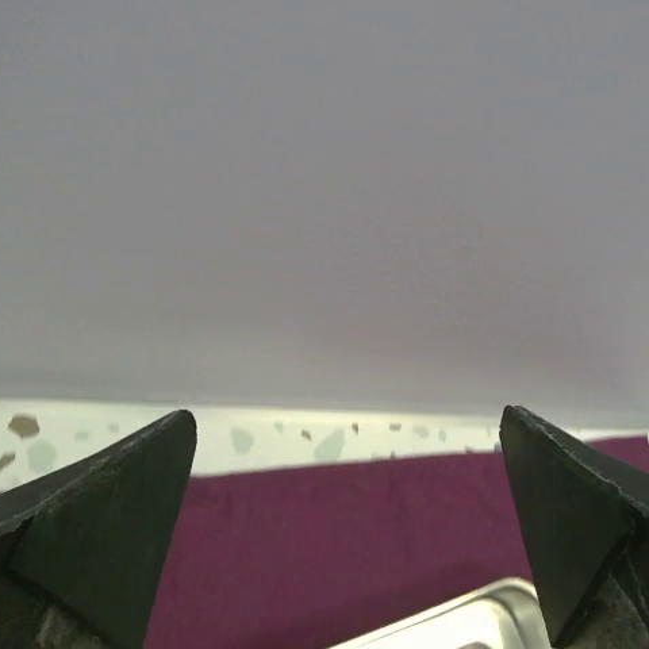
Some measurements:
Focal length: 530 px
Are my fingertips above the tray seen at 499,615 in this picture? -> yes
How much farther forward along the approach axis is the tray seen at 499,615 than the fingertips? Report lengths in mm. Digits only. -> 21
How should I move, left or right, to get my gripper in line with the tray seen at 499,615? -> right
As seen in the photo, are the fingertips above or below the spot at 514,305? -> below
